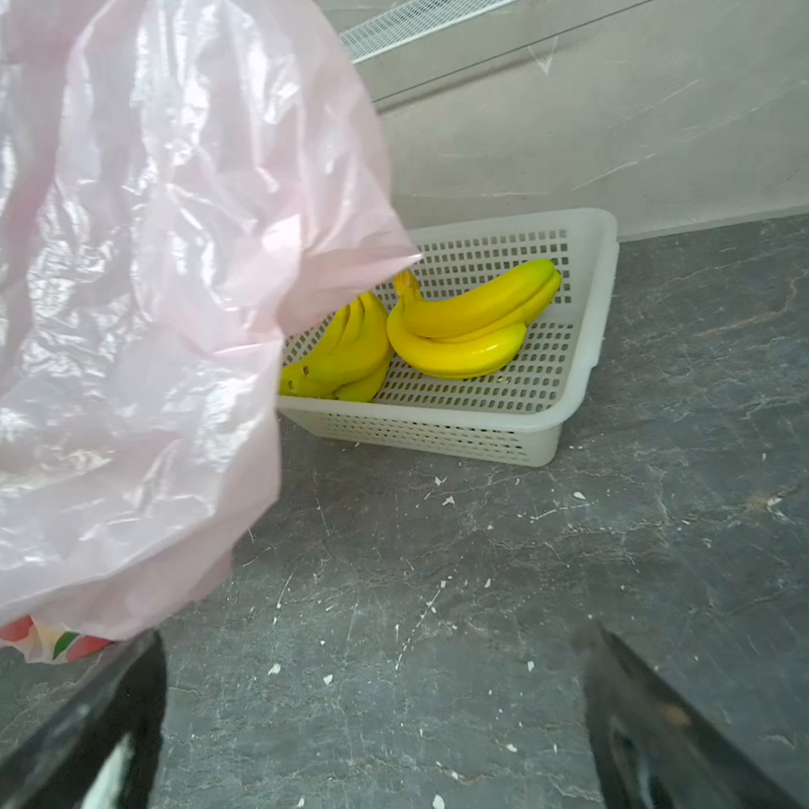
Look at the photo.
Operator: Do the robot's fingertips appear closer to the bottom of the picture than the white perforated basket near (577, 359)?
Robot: yes
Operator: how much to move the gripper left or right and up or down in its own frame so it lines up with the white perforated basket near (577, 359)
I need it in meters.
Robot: right 0.140, then down 0.063
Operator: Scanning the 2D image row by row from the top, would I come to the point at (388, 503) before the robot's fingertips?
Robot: yes
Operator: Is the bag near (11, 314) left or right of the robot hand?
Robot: left
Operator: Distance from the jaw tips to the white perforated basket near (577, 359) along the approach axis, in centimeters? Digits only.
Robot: 26.3
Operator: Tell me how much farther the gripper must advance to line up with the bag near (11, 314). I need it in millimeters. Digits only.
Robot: 92
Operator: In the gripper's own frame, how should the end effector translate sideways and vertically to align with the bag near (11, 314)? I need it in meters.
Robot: left 0.126, then up 0.031
